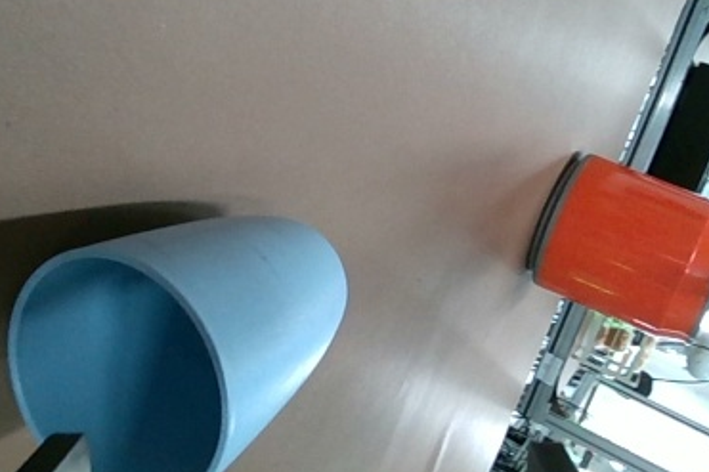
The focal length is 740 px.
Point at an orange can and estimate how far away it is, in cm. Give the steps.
Location: (627, 245)
Edge pixels: (605, 314), (659, 180)
Apparent size = √((659 - 605)² + (314 - 180)²) = 144 px
Actual size ≈ 16.9 cm
Depth = focal length × actual size / apparent size = 740 × 16.9 / 144 = 86.8 cm
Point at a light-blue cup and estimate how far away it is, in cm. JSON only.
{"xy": [161, 344], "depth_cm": 26.0}
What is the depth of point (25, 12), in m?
0.185
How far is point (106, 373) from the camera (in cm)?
24.5
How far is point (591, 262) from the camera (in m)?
0.845
